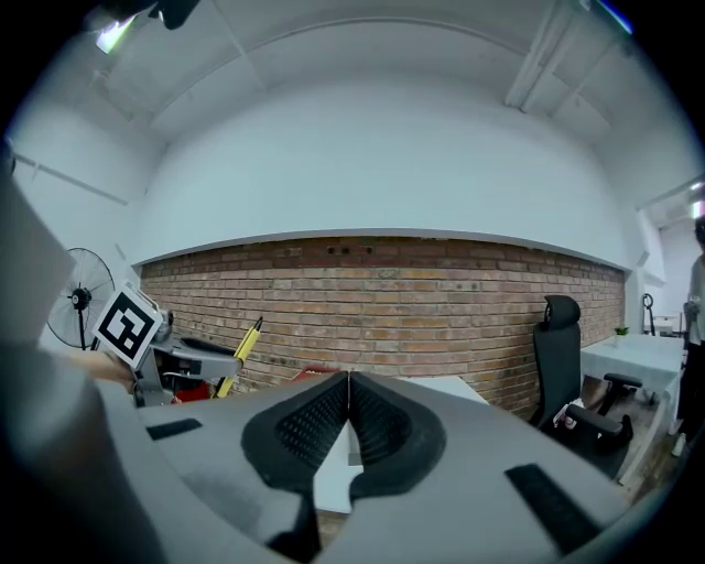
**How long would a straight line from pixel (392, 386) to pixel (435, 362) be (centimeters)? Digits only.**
78

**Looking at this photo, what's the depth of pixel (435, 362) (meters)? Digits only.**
0.70

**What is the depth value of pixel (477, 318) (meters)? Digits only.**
0.69

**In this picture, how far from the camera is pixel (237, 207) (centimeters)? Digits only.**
74

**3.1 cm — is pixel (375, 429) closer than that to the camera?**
no

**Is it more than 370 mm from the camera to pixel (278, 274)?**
yes

